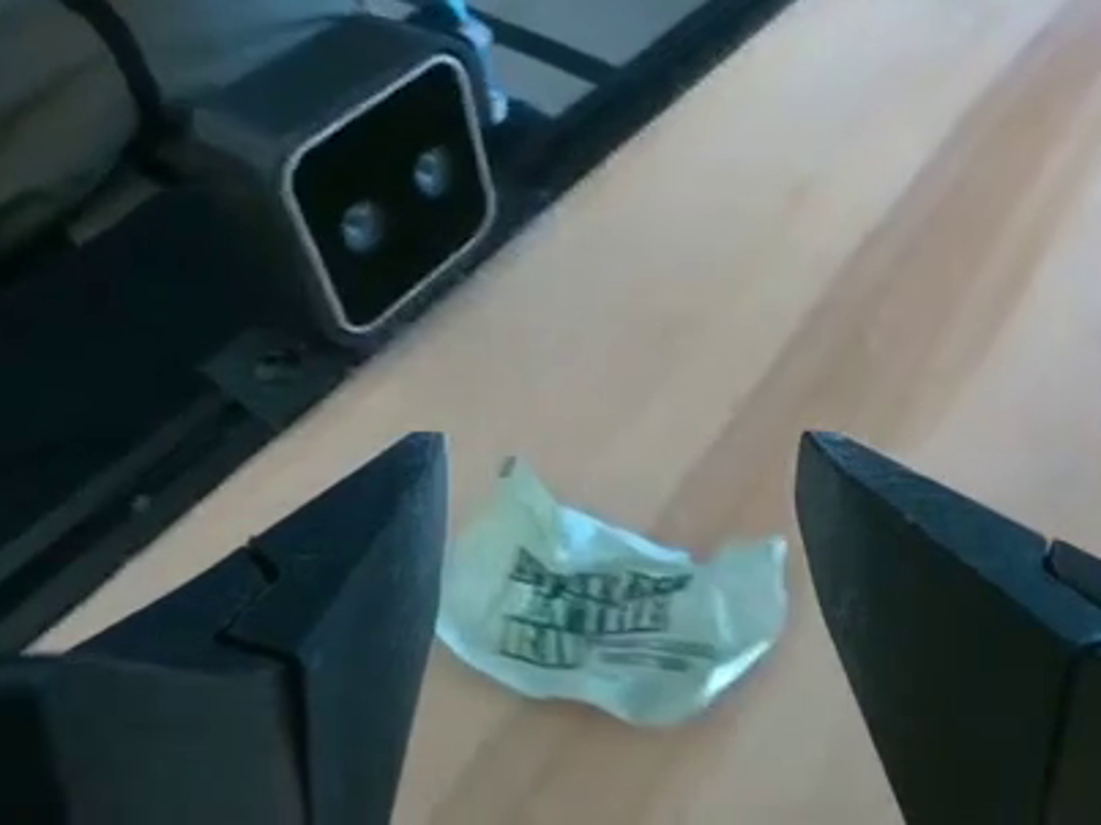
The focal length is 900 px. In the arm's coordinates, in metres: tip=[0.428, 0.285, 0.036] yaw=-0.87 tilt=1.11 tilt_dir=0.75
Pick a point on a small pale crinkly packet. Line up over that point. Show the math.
Small pale crinkly packet: pixel (613, 624)
Spot straight below the gripper: (649, 613)
Gap right in the image ≈ -0.006 m
Gap up in the image ≈ -0.001 m
Image right, in the arm's axes = (cos(yaw), sin(yaw)) = (cos(-0.87), sin(-0.87)) = (0.645, -0.764)
Image up, in the arm's axes = (-sin(yaw), cos(yaw)) = (0.764, 0.645)
Move = gap right * image right + gap up * image up = -0.006 * (0.645, -0.764) + (-0.001) * (0.764, 0.645) = (-0.005, 0.004) m
Goal = tip + move = (0.428, 0.285) + (-0.005, 0.004) = (0.423, 0.289) m
Distance to move = sqrt((-0.005)^2 + 0.004^2) = 0.006 m
Lined up before the move (within 0.02 m)? 0.006 < 0.02, so yes
